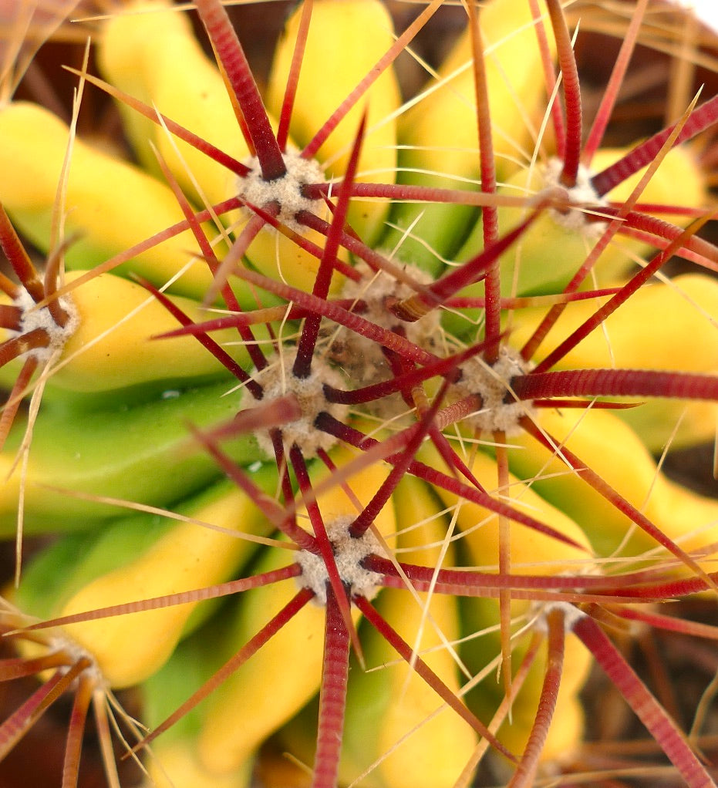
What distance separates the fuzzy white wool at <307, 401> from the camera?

0.132 m.

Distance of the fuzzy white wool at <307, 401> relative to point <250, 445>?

0.011 m.

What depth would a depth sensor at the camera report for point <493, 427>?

0.136 m.

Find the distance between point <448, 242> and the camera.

0.150 m.

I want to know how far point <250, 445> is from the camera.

0.139 m.

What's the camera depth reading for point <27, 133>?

0.140 m.

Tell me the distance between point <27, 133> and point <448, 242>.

0.052 m.

